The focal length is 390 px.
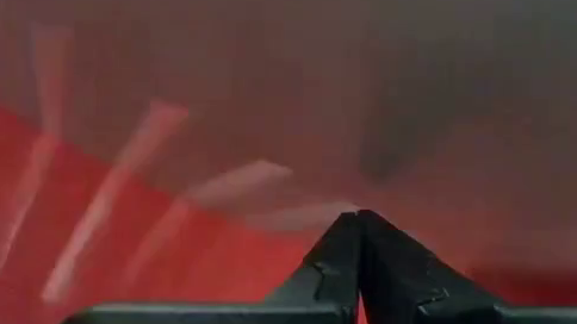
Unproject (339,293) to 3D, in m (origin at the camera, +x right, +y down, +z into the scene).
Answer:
(0.008, 0.021, 0.060)

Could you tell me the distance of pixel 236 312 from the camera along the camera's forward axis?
1.39 inches

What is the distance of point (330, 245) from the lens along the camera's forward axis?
7.9cm

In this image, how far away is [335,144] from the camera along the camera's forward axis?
0.101 meters

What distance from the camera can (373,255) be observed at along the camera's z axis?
0.079 m

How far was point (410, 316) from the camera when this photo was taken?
59mm

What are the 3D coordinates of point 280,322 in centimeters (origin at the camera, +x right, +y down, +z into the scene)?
(-0.1, 1.4, 3.4)

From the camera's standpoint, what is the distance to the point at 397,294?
65mm

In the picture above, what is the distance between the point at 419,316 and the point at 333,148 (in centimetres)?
5.5

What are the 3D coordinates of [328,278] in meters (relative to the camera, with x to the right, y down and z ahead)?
(0.007, 0.020, 0.066)

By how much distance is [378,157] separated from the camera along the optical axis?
0.102m

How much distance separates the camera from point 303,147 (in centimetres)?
10.6

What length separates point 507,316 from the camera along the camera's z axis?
1.32 inches

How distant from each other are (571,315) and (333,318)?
2.1 cm
